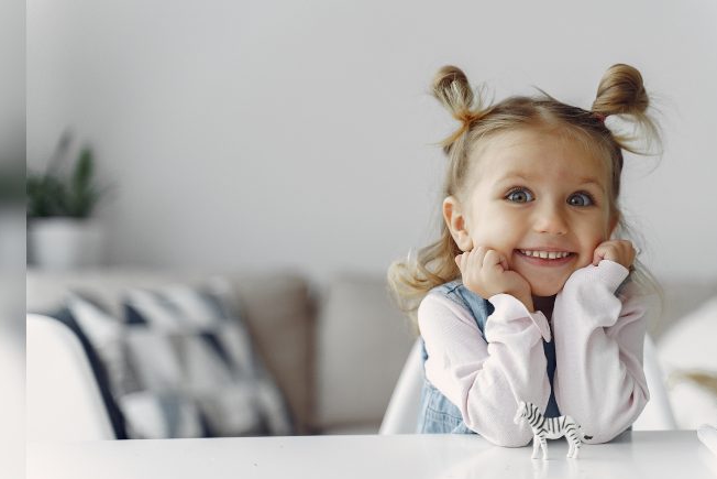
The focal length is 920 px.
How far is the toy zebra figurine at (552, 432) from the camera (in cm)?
82.3
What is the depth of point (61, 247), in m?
2.859
